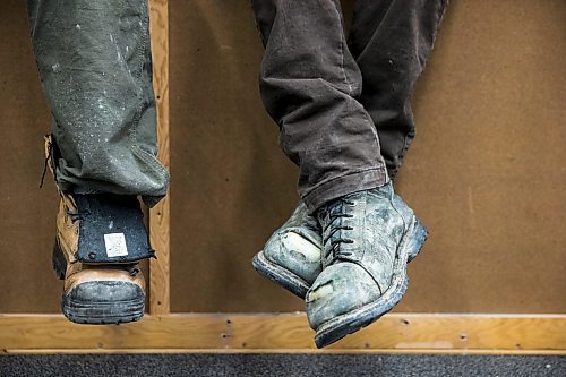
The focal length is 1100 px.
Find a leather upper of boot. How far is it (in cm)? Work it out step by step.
Pixel: (357, 251)
Opposite edges: (315, 328), (388, 183)
Span in the image = sqrt((388 - 315)**2 + (328 - 183)**2) = 162 px
True span ~ 23.3 cm
Distance = focal length * true span / span in the image = 1100 * 23.3 / 162 = 158.2 cm
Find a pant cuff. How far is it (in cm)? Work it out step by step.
Pixel: (344, 187)
Opposite edges: (305, 202), (386, 172)
Span in the image = sqrt((386 - 305)**2 + (202 - 172)**2) = 86 px
True span ~ 12.6 cm
Distance = focal length * true span / span in the image = 1100 * 12.6 / 86 = 161.2 cm
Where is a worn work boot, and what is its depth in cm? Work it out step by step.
Pixel: (101, 255)
Opposite edges: (49, 137), (110, 323)
Span in the image = sqrt((110 - 49)**2 + (323 - 137)**2) = 196 px
True span ~ 28.4 cm
Distance = focal length * true span / span in the image = 1100 * 28.4 / 196 = 159.4 cm
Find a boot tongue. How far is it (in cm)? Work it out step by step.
Pixel: (111, 229)
Opposite edges: (74, 195), (143, 258)
Span in the image = sqrt((143 - 74)**2 + (258 - 195)**2) = 93 px
True span ~ 13.7 cm
Distance = focal length * true span / span in the image = 1100 * 13.7 / 93 = 162.0 cm
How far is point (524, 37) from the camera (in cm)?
204.4
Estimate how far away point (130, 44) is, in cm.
157.0
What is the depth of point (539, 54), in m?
2.045
